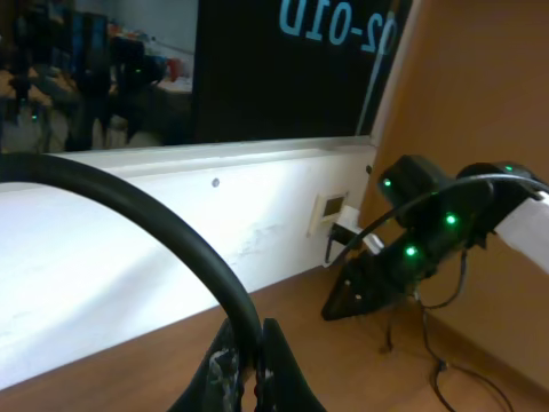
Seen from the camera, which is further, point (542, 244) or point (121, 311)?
point (121, 311)

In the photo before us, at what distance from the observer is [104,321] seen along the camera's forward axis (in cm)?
67.9

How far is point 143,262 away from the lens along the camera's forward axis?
2.240 ft

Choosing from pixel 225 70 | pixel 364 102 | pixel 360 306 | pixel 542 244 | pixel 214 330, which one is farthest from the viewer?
pixel 364 102

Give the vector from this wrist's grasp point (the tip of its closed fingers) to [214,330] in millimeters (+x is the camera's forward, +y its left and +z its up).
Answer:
(725, 129, -242)

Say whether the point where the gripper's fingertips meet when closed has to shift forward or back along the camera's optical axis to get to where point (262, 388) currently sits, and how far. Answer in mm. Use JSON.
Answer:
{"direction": "back", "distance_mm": 30}

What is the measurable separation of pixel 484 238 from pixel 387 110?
0.710 meters

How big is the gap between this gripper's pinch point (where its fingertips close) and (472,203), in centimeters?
35.8

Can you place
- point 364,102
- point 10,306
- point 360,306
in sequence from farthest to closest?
point 364,102 → point 10,306 → point 360,306

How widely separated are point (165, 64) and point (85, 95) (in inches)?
5.42

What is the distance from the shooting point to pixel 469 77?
880mm

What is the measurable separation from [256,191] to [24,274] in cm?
45.3

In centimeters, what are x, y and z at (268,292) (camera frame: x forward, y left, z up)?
(98.5, 1.8, -22.9)

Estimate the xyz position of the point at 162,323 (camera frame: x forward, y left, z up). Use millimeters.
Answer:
(791, 242, -254)

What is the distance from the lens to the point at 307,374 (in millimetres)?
765

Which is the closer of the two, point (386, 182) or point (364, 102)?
point (386, 182)

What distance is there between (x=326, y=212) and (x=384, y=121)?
12.07 inches

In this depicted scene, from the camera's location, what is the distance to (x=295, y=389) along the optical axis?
0.200 feet

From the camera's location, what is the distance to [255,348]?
77mm

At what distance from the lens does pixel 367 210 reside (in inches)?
45.57

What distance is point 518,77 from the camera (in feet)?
2.655

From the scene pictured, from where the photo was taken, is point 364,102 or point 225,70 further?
point 364,102

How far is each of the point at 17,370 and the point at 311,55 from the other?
2.690 ft

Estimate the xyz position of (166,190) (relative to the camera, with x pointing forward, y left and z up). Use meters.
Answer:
(0.646, 0.190, 0.027)

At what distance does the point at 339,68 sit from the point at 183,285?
618 mm

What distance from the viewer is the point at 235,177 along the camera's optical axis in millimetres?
747

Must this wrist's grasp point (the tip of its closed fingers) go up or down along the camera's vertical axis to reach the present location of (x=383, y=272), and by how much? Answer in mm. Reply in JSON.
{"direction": "down", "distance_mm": 44}
